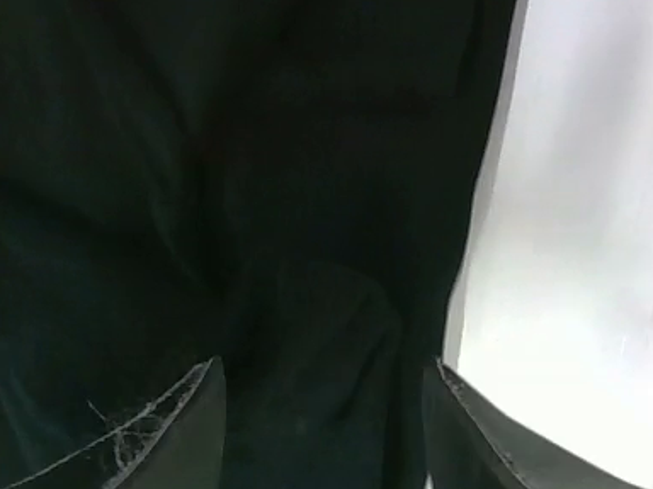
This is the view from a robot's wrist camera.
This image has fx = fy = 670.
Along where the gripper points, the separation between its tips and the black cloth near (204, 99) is 9.0 cm.
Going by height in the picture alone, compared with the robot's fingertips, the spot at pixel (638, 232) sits higher.
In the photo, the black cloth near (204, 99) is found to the left of the gripper.
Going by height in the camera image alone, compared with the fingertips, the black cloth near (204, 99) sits higher.
